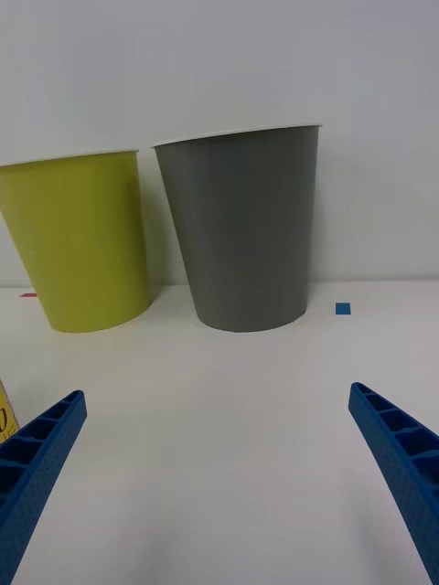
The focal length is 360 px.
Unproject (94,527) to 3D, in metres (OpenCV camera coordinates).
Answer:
(-0.078, 0.148, 0.224)

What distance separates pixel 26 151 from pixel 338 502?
67.5 cm

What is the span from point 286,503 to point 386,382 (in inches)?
6.10

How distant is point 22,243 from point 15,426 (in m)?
0.252

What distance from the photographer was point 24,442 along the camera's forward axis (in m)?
0.120

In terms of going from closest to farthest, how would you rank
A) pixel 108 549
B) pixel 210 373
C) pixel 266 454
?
1. pixel 108 549
2. pixel 266 454
3. pixel 210 373

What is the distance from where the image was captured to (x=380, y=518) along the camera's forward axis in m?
0.208

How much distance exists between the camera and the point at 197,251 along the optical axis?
421 millimetres

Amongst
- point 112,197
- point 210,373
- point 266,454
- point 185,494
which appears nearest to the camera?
point 185,494

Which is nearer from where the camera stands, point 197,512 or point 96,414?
point 197,512

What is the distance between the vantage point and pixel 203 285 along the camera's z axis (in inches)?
17.33

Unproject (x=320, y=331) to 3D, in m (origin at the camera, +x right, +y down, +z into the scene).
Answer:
(0.121, 0.045, 0.424)

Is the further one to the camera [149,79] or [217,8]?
[149,79]

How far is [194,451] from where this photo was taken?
27.4cm

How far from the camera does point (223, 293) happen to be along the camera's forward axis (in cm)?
42.8

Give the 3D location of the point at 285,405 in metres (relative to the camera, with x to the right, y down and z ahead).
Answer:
(0.058, 0.097, 0.309)

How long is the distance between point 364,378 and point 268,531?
0.171 metres

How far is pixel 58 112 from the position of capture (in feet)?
1.871

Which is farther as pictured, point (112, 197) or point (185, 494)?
point (112, 197)

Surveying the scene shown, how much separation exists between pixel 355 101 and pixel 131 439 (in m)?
0.484

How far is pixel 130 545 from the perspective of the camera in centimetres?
21.1

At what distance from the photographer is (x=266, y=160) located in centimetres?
35.6

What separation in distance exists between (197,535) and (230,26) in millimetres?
560
